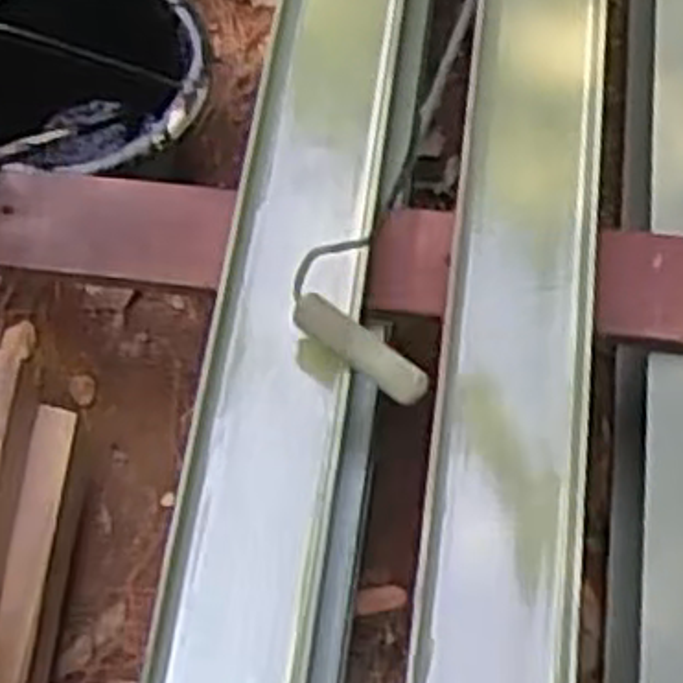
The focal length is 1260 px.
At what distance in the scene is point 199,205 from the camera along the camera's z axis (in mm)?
953

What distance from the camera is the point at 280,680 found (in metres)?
0.794

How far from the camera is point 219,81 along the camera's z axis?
1287mm

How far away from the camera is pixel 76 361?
3.803 ft

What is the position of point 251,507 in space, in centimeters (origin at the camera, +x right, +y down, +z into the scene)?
(-6.1, 11.1, 84.6)

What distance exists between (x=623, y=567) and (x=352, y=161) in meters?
0.359

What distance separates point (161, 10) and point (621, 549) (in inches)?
24.78

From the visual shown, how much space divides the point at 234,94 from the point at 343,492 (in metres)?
0.561

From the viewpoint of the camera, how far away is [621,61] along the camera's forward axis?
1325 millimetres

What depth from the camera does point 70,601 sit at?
1.049m

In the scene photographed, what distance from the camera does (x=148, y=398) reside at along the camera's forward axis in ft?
3.753

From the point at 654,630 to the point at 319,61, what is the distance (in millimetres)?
492

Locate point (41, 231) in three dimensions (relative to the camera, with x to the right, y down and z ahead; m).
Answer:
(-0.228, -0.084, 0.945)

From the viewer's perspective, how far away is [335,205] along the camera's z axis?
926 mm

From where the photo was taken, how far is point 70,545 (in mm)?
1071

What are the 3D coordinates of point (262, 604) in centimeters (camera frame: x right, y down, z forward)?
(-5.1, 16.9, 81.0)
